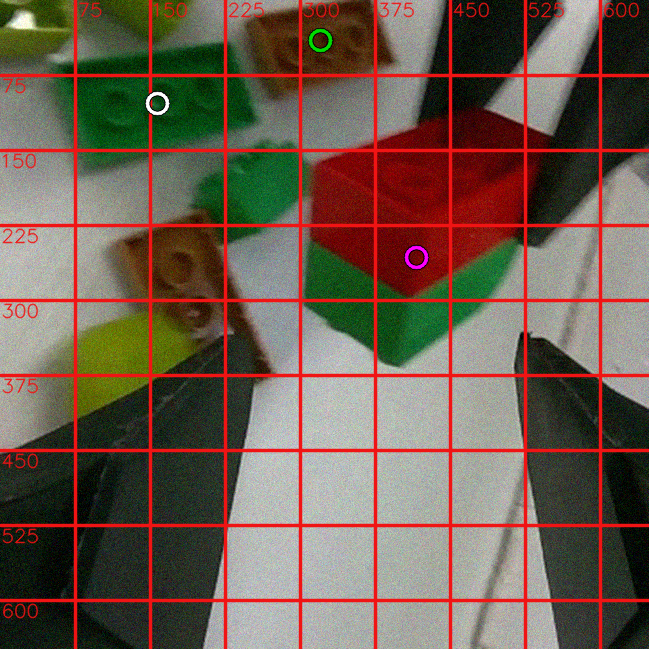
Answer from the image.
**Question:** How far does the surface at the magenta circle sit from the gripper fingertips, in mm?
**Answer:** 23

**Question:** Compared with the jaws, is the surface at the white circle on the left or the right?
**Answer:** left

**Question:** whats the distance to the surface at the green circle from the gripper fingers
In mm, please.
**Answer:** 183

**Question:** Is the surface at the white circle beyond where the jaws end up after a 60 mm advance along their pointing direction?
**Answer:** yes

